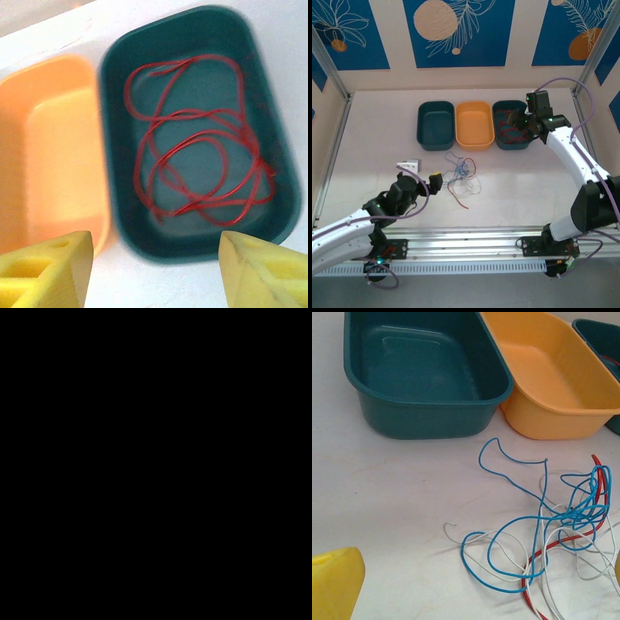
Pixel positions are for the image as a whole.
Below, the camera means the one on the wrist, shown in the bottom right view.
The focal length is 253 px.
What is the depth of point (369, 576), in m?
0.19
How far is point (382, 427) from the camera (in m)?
0.25
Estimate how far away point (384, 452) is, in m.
0.25
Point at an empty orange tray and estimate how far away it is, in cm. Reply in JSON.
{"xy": [562, 373], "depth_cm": 42.6}
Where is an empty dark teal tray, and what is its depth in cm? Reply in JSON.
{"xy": [427, 369], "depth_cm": 34.4}
